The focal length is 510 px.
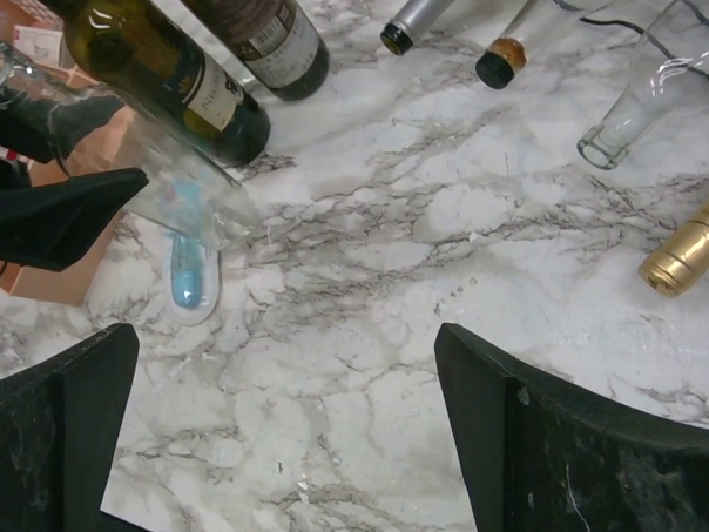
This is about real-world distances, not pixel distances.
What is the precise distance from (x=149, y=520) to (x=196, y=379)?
145mm

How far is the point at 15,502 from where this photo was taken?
81 millimetres

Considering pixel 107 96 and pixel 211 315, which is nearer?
pixel 107 96

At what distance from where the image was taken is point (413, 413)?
41.4 cm

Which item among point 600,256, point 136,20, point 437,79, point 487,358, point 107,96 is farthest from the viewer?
point 437,79

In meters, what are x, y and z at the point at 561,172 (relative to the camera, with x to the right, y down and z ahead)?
(0.161, -0.073, 0.415)

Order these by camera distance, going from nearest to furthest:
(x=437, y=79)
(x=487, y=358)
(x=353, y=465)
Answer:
(x=487, y=358)
(x=353, y=465)
(x=437, y=79)

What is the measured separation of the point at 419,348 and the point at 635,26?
0.304 meters

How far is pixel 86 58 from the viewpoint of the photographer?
354mm

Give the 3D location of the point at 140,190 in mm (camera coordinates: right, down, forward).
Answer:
(-136, -48, 312)

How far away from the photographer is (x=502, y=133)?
0.438 metres

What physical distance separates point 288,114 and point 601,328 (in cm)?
34.6

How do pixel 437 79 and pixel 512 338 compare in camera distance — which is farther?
pixel 437 79

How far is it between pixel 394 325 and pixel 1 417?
36.9 cm

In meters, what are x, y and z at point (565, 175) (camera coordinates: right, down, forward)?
(0.163, -0.070, 0.414)

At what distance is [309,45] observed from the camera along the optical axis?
1.530ft

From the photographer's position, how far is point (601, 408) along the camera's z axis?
89 mm

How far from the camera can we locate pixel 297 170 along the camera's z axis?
19.78 inches

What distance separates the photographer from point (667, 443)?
6.6 centimetres

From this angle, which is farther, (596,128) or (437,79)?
(437,79)

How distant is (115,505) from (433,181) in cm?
44.7

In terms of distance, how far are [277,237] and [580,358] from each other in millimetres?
279

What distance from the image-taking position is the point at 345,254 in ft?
1.524
